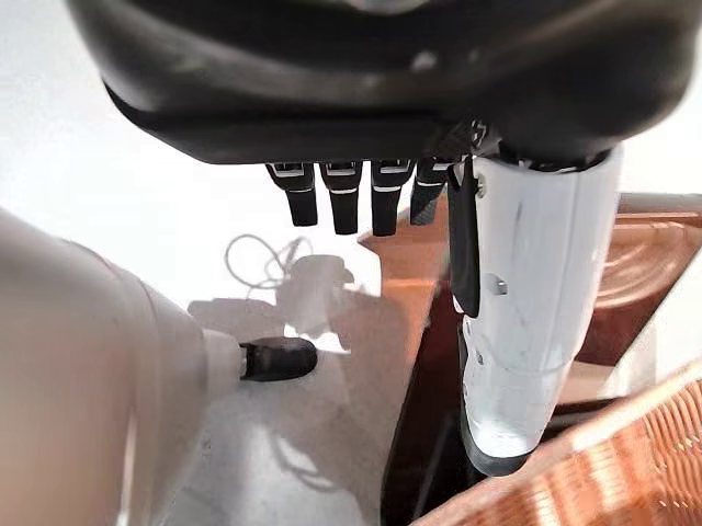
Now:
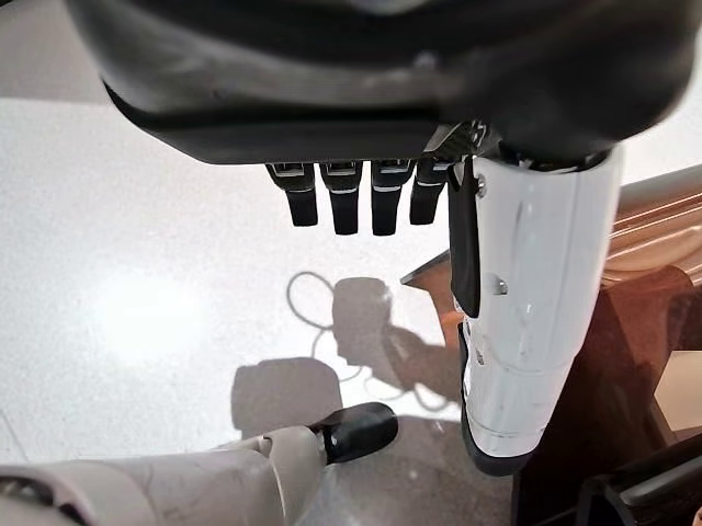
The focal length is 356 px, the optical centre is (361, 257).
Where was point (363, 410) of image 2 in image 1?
[289, 342]
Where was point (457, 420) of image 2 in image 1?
[370, 370]
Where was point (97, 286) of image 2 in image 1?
[54, 162]
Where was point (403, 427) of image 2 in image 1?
[321, 364]
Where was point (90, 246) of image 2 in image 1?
[56, 119]
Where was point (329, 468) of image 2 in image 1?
[245, 383]
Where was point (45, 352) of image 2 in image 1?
out of view
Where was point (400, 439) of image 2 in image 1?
[316, 374]
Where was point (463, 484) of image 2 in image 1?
[359, 423]
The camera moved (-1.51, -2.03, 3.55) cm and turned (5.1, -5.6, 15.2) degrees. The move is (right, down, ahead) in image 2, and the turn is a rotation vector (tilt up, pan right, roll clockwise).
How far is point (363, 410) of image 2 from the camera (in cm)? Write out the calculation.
Same point in image 1: (289, 342)
Lens distortion: small
Without the rotation = (289, 342) rotated by (-5.1, 5.6, -15.2) degrees = (352, 386)
Parallax in y = 386 - 410 = -24 px
Pixels from centre = 386 - 257 = 129 px
Depth = (focal length * move down - pixels from centre * move ahead) / parallax = (356 * (-2.03) - 129 * 3.55) / (-24) = (-722.68 - 457.95) / (-24) = -1180.63 / (-24) = 49.2 cm
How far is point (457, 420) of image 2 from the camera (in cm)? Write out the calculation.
Same point in image 1: (370, 370)
Lens distortion: small
Without the rotation = (370, 370) rotated by (-5.1, 5.6, -15.2) degrees = (441, 396)
Parallax in y = 396 - 420 = -24 px
Pixels from centre = 396 - 257 = 139 px
Depth = (focal length * move down - pixels from centre * move ahead) / parallax = (356 * (-2.03) - 139 * 3.55) / (-24) = (-722.68 - 493.45) / (-24) = -1216.13 / (-24) = 50.7 cm
